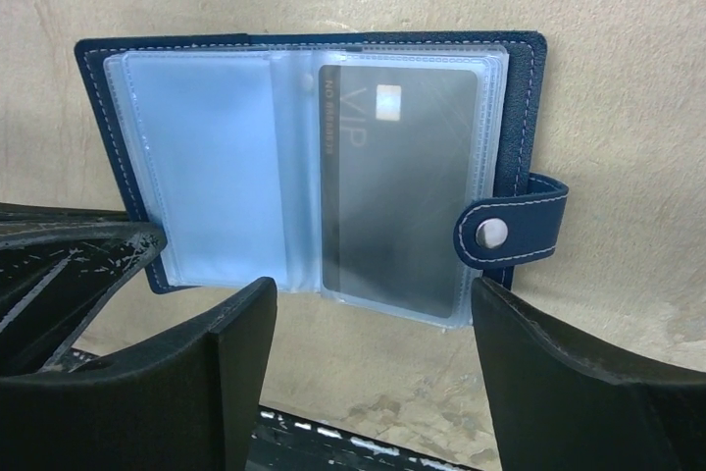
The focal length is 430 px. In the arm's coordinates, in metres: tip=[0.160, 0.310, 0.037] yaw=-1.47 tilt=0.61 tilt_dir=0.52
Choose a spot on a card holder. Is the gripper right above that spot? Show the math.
Card holder: at (339, 221)
Going straight down, the gripper lands at: (383, 270)
Gap right in the image ≈ -0.017 m
Gap up in the image ≈ 0.018 m
Image right, in the arm's axes = (cos(yaw), sin(yaw)) = (cos(-1.47), sin(-1.47)) = (0.101, -0.995)
Image up, in the arm's axes = (-sin(yaw), cos(yaw)) = (0.995, 0.101)
Move = gap right · image right + gap up · image up = -0.017 · (0.101, -0.995) + 0.018 · (0.995, 0.101) = (0.016, 0.019) m
Goal = tip + move = (0.160, 0.310) + (0.016, 0.019) = (0.176, 0.329) m
Distance to move = √(0.016² + 0.019²) = 0.025 m
Lined up (within 0.02 m)? 0.025 ≥ 0.02, so no
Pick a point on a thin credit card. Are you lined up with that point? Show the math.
Thin credit card: at (396, 112)
Going straight down, the gripper lands at: (383, 270)
Gap right in the image ≈ 0.005 m
Gap up in the image ≈ 0.058 m
Image right, in the arm's axes = (cos(yaw), sin(yaw)) = (cos(-1.47), sin(-1.47)) = (0.101, -0.995)
Image up, in the arm's axes = (-sin(yaw), cos(yaw)) = (0.995, 0.101)
Move = gap right · image right + gap up · image up = 0.005 · (0.101, -0.995) + 0.058 · (0.995, 0.101) = (0.058, 0.001) m
Goal = tip + move = (0.160, 0.310) + (0.058, 0.001) = (0.218, 0.311) m
Distance to move = √(0.058² + 0.001²) = 0.058 m
Lined up (within 0.02 m)? 0.058 ≥ 0.02, so no
